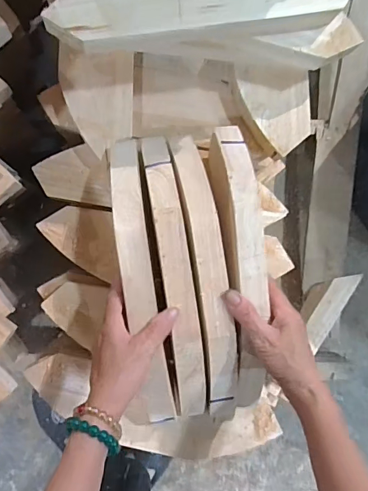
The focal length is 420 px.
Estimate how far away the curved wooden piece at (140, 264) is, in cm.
48.5
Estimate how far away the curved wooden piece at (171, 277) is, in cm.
48.0
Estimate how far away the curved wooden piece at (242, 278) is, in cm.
49.2
